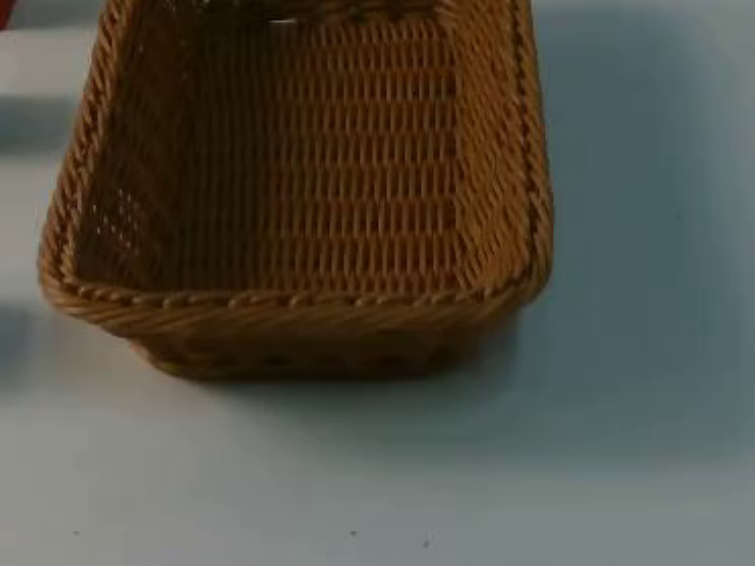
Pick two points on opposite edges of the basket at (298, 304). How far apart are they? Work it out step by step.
Actual span ≈ 20.0 cm
Opposite edges: (72, 137), (546, 137)
Span in the image = 546 - 72 = 474 px
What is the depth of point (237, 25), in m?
0.679
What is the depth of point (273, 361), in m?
0.503
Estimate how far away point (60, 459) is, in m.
0.497
